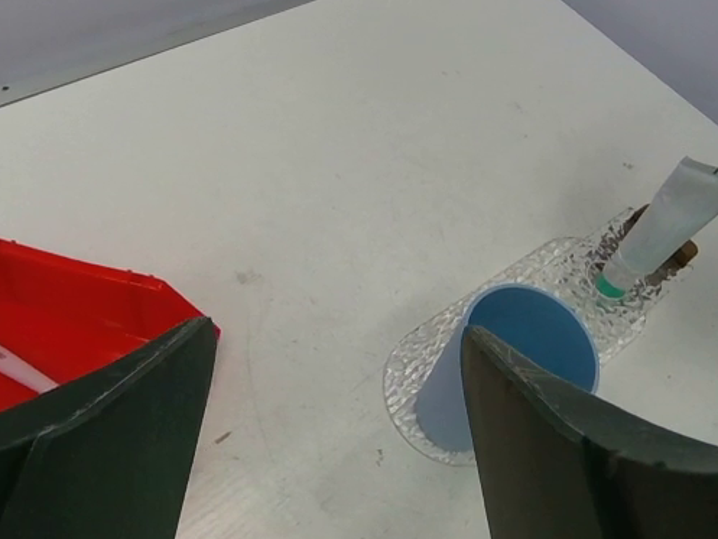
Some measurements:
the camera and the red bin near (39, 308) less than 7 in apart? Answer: no
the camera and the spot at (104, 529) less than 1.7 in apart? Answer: no
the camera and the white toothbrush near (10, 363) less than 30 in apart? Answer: yes
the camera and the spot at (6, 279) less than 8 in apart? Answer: no
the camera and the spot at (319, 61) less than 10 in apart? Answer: no
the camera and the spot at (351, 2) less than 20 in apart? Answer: no
